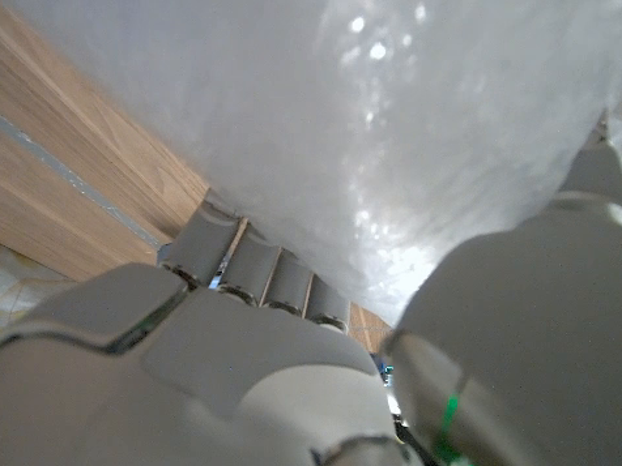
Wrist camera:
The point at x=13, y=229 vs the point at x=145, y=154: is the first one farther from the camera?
yes
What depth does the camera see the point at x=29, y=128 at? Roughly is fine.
approx. 23 cm
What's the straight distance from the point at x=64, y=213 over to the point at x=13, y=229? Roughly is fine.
approx. 11 cm
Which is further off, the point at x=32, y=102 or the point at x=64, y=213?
the point at x=64, y=213
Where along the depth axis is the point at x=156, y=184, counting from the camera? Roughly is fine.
approx. 27 cm
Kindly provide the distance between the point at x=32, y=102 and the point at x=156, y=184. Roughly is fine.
approx. 10 cm
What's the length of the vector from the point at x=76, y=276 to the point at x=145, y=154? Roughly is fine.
approx. 38 cm
